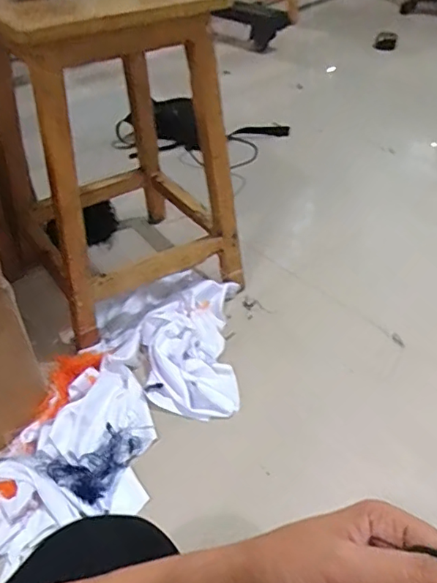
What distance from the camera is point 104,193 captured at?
1.094 metres

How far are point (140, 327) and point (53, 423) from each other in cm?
23.0

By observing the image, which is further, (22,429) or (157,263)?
(157,263)

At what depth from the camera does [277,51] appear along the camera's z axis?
2.086 m

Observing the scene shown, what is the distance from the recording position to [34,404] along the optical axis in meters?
0.750

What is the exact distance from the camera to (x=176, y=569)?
0.939 ft

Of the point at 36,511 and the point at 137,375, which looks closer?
the point at 36,511

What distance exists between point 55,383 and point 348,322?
0.510 meters

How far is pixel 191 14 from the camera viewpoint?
2.202ft

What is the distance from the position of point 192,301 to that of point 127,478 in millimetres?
341

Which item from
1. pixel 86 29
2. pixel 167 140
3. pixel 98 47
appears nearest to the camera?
pixel 86 29

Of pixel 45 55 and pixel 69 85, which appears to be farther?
pixel 69 85

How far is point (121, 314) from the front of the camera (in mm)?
947

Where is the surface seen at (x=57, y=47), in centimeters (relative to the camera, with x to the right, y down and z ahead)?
(-18.0, -27.2, 59.8)

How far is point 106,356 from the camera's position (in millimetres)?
842

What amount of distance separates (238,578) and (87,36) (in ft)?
1.892

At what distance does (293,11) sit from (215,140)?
174.8 centimetres

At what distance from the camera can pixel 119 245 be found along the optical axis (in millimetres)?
1161

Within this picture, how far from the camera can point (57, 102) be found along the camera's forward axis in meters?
0.642

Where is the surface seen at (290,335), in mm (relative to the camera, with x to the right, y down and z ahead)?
(123, 76, 919)

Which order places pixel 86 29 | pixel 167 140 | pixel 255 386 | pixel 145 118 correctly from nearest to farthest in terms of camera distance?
1. pixel 86 29
2. pixel 255 386
3. pixel 145 118
4. pixel 167 140

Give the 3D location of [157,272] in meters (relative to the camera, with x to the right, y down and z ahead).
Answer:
(-0.102, -0.032, 0.896)

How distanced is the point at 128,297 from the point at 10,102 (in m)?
0.376
